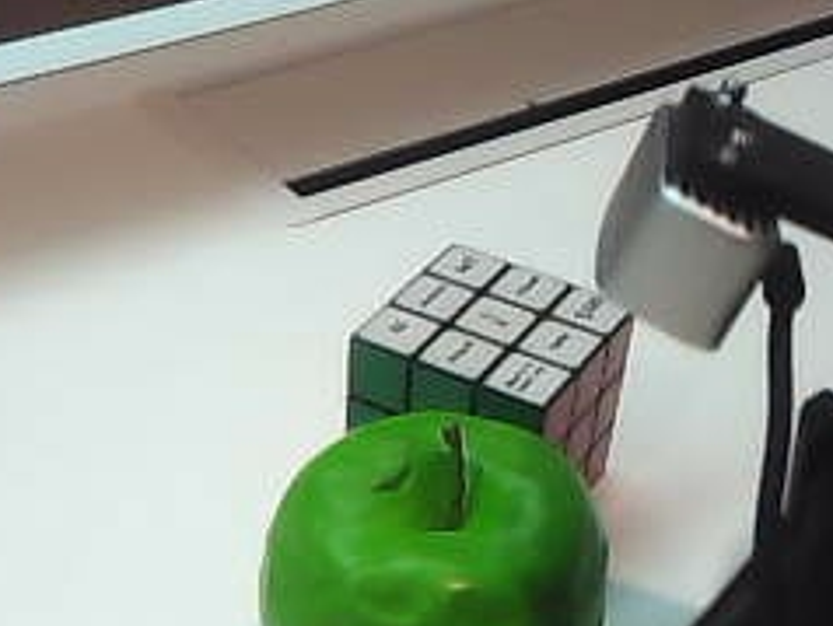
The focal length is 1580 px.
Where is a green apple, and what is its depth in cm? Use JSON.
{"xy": [439, 543], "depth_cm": 33.9}
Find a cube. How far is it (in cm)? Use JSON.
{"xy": [491, 340], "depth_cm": 41.0}
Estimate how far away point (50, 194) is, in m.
0.576
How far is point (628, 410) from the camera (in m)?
0.483
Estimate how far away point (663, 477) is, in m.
0.460
